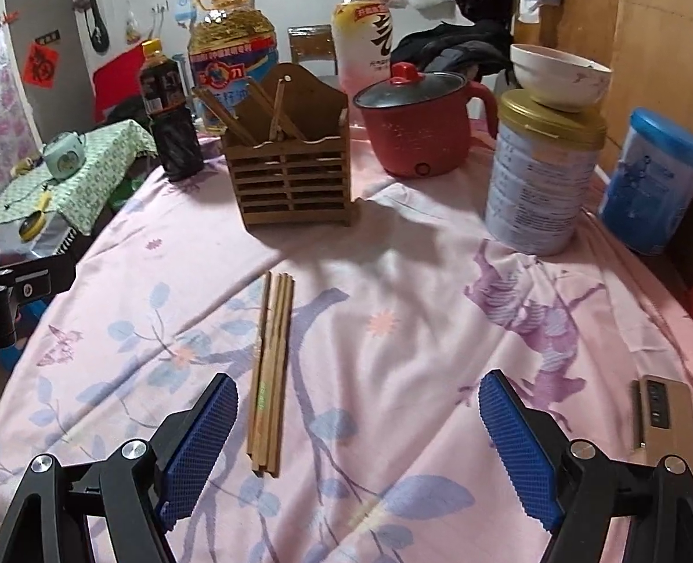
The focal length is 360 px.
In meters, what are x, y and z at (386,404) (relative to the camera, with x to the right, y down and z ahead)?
(0.032, 0.101, 0.281)

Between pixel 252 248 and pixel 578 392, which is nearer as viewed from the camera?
pixel 578 392

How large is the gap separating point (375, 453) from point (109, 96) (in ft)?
10.12

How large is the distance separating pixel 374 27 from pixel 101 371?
620mm

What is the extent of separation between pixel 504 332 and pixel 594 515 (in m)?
0.29

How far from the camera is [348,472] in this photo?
0.24 meters

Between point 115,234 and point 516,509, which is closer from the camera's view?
point 516,509

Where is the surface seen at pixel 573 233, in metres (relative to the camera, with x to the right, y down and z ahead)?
(0.290, -0.062, 0.388)

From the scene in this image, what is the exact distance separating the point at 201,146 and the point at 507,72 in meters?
1.01

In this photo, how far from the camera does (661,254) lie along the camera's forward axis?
0.37m

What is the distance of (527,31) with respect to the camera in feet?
2.69

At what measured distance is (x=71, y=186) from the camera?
1.27 m

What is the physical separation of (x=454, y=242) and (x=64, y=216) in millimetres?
1639

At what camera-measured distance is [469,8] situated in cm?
96.3

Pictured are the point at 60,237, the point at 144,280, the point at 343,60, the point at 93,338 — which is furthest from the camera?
the point at 60,237

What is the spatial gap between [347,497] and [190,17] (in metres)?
2.99

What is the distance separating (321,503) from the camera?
224 mm

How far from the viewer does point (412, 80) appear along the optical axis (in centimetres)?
44.0

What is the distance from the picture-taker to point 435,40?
90.7 centimetres

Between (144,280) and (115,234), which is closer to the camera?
(144,280)

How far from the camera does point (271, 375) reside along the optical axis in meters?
0.31

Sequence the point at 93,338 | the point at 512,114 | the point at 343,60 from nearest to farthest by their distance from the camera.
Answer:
the point at 512,114
the point at 93,338
the point at 343,60

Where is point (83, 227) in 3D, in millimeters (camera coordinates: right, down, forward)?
(-1258, -257, 1356)
